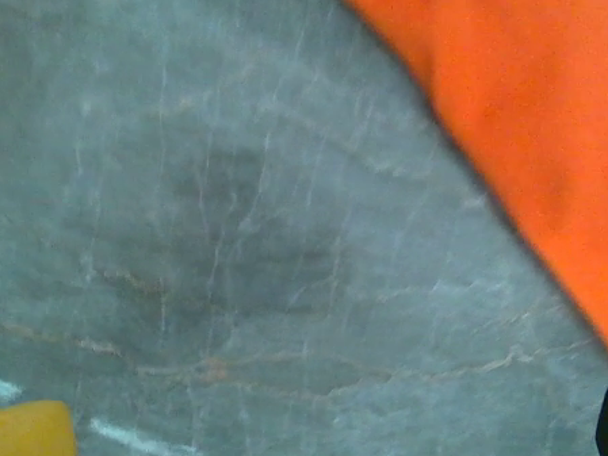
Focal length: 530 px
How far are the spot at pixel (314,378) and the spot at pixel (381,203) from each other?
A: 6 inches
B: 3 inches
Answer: B
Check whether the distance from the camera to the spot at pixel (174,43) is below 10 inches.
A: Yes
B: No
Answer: A
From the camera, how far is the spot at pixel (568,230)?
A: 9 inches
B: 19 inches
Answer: A
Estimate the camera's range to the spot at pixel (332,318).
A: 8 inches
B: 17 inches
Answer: A
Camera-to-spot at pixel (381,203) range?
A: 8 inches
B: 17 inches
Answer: A
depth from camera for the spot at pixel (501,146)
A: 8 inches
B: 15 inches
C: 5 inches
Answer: A
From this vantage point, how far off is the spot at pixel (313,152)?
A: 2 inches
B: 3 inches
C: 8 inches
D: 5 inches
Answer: C
